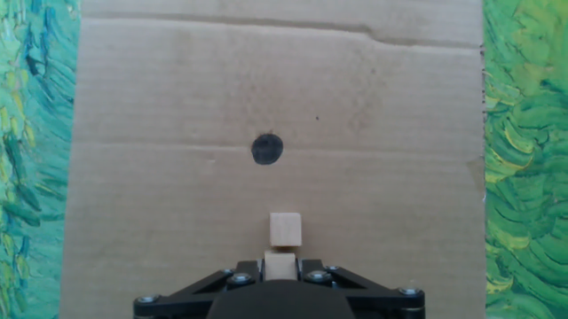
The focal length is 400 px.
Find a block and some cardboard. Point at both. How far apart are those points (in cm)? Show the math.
Block: at (285, 221), depth ≈ 25.9 cm
Cardboard: at (348, 75), depth ≈ 28.3 cm
Offset across the image ≈ 10.8 cm
Depth offset = 28.3 - 25.9 = 2.4 cm
Distance = √(offset across the image² + depth offset²) = √(10.8² + 2.4²) = 11.1 cm
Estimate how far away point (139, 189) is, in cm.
27.0
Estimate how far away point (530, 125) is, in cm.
29.5
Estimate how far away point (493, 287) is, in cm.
28.4
